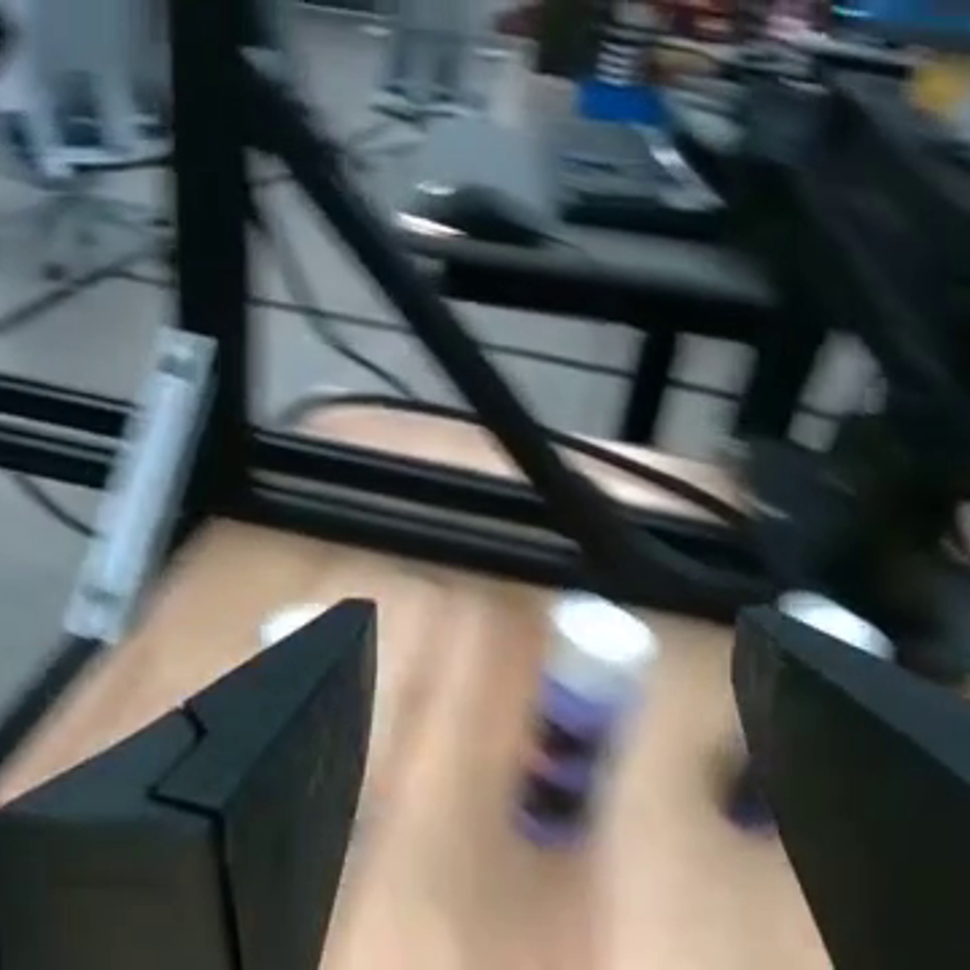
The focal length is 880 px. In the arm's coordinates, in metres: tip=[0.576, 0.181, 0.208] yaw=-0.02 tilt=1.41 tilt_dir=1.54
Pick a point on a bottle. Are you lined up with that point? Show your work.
Bottle: at (564, 726)
Going straight down, the gripper lands: below the picture
Error right in the picture ~ 0.035 m
Error up in the picture ~ 0.137 m
Picture right, in the arm's axes = (cos(yaw), sin(yaw)) = (cos(-0.02), sin(-0.02)) = (1.000, -0.020)
Picture up, in the arm's axes = (-sin(yaw), cos(yaw)) = (0.020, 1.000)
Move = error right * picture right + error up * picture up = 0.035 * (1.000, -0.020) + 0.137 * (0.020, 1.000) = (0.038, 0.136) m
Goal = tip + move = (0.576, 0.181) + (0.038, 0.136) = (0.614, 0.317) m
Length of the move = sqrt(0.038**2 + 0.136**2) = 0.141 m
Lined up (within 0.02 m)? 0.141 >= 0.02, so no
